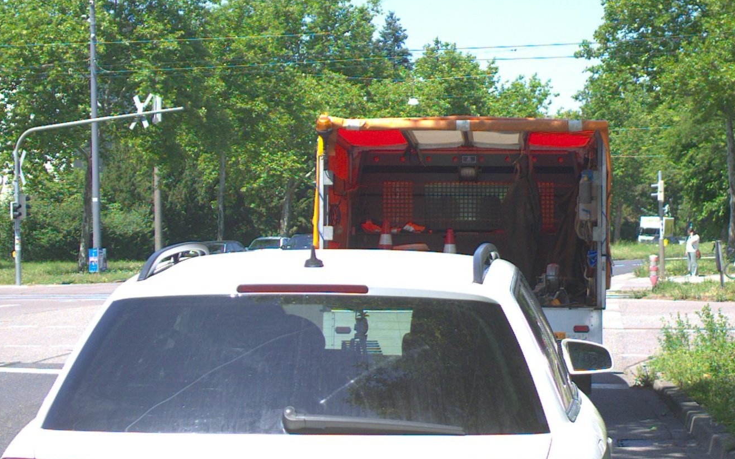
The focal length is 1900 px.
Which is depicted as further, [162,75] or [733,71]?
[162,75]

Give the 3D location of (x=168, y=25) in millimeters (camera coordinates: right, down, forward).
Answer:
(-7876, -8013, 75753)

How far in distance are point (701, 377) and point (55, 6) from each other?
207 feet

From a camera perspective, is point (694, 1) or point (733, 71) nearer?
point (733, 71)

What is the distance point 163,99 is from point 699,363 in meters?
61.0

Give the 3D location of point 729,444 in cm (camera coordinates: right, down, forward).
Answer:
(244, 144, 1276)

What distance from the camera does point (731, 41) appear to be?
6457 cm

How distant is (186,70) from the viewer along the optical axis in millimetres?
77183

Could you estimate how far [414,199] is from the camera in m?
17.3

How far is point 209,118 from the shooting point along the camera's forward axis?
78.0m

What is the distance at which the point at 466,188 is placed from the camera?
17281 mm

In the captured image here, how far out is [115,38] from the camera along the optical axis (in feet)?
247

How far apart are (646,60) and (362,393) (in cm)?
6320

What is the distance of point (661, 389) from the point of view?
58.8 ft

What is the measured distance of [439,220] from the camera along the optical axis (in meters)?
17.3

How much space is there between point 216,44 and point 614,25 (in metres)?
16.8

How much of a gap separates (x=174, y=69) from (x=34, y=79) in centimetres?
624

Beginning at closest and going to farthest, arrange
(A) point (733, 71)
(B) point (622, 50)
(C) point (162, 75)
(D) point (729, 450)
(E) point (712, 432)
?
(D) point (729, 450) < (E) point (712, 432) < (A) point (733, 71) < (B) point (622, 50) < (C) point (162, 75)

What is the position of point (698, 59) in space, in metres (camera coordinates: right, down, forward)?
(10.67, -5.46, 61.32)

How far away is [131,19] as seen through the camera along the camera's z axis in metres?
75.5

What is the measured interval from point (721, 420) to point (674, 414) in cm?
175

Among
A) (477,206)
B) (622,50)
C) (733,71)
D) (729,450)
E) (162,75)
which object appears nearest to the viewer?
(729,450)

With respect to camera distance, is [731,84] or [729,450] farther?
[731,84]
